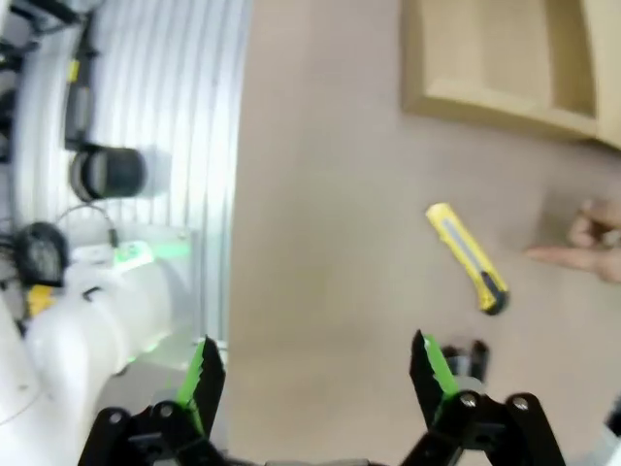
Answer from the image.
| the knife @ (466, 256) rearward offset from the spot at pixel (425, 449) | 27 centimetres. |
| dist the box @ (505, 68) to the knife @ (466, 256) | 22 centimetres. |
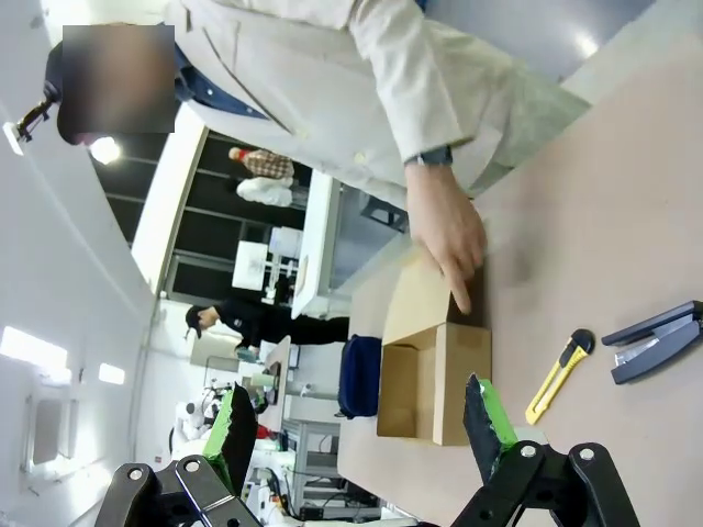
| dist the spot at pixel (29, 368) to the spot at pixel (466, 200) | 280 centimetres. |
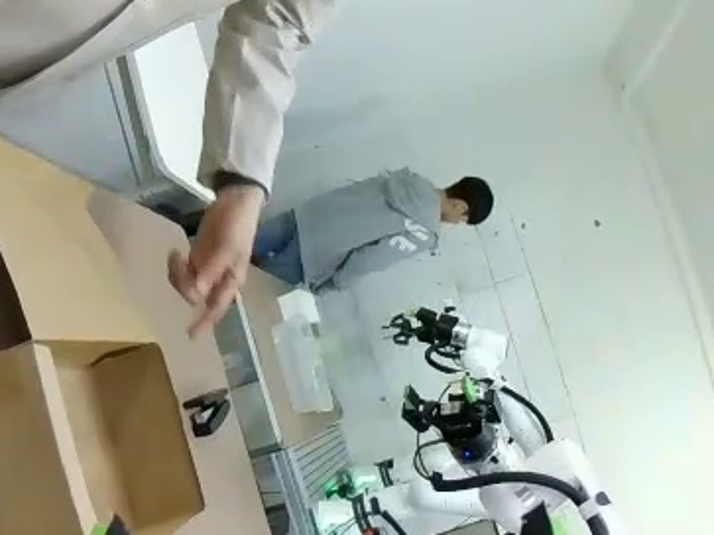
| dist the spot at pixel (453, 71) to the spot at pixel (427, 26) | 46 centimetres. |
